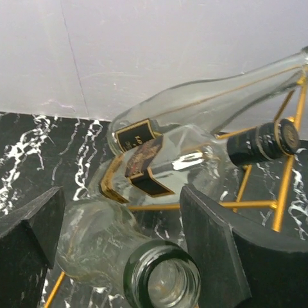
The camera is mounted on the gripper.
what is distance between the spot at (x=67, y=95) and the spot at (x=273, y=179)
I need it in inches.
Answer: 14.6
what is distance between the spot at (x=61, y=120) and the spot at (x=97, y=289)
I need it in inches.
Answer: 12.6
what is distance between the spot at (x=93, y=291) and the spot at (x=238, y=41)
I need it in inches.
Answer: 14.9
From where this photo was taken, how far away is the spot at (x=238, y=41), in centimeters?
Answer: 37.6
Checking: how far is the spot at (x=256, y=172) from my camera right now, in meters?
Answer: 0.461
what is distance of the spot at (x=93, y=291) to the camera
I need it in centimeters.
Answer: 35.9
